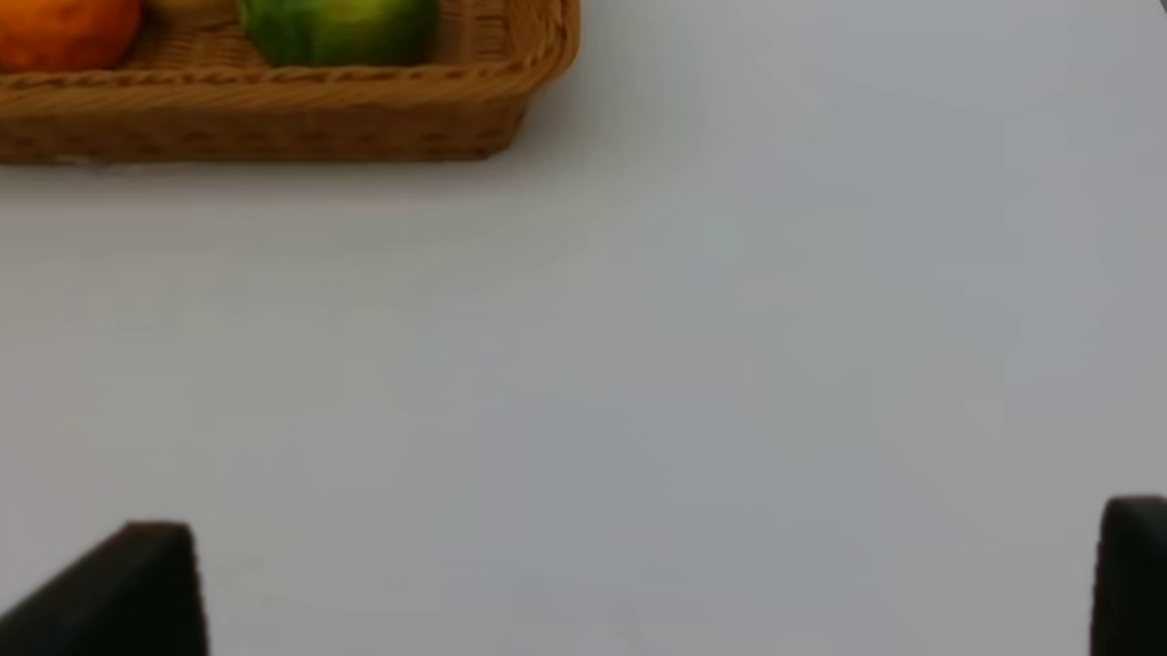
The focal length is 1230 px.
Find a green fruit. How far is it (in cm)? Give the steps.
Pixel: (327, 1)
Edge pixels: (241, 0), (436, 0)
Apparent size = 436 - 241 = 195 px
Physical size ≈ 8.3 cm
Depth = focal length * physical size / apparent size = 1230 * 8.3 / 195 = 52.4 cm
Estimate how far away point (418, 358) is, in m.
0.469
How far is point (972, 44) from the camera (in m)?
0.618
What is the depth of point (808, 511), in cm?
42.7
